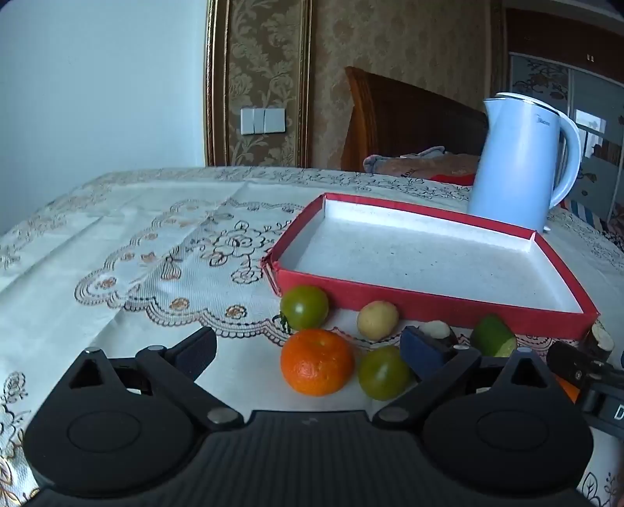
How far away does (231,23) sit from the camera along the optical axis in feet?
2.242

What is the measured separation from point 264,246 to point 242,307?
0.340 ft

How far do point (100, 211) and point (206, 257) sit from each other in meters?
0.289

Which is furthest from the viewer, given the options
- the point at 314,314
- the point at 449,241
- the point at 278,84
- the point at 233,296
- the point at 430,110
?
the point at 430,110

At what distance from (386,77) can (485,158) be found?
1150mm

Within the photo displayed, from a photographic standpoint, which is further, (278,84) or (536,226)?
(278,84)

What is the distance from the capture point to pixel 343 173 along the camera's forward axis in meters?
0.624

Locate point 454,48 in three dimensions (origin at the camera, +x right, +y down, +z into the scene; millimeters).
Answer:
(1045, -1509, 1481)

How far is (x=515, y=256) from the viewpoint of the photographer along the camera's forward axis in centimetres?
31.6

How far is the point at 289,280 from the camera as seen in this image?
22.1 cm

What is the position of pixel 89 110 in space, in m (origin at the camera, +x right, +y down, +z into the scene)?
(-0.700, -0.480, 0.646)

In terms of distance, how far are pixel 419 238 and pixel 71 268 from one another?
0.426 meters

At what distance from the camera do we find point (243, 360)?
0.183 metres

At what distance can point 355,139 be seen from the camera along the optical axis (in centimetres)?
117.0

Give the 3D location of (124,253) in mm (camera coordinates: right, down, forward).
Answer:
(-216, -8, 295)

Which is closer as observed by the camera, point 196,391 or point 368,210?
point 196,391

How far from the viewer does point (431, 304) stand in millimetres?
201

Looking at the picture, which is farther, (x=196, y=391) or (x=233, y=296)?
(x=233, y=296)

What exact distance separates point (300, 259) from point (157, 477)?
0.854 ft

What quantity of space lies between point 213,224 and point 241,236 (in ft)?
0.175

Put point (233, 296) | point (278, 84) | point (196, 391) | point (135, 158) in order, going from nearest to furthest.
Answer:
point (196, 391) < point (233, 296) < point (135, 158) < point (278, 84)

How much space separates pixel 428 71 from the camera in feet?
4.622

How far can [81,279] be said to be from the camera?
0.243 metres
